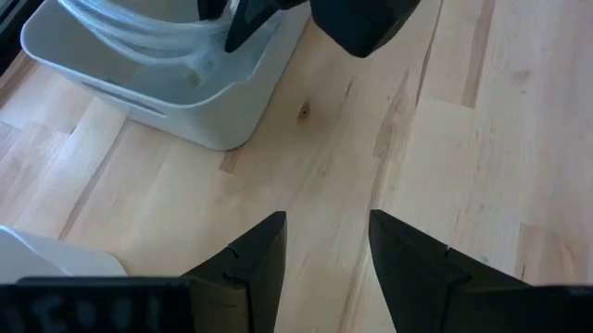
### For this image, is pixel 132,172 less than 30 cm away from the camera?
Yes.

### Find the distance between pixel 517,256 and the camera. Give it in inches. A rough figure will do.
8

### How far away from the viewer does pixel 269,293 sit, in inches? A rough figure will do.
3

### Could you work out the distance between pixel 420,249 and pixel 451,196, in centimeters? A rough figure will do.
17

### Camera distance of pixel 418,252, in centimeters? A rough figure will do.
7

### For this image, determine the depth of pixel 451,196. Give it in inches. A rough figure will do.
9

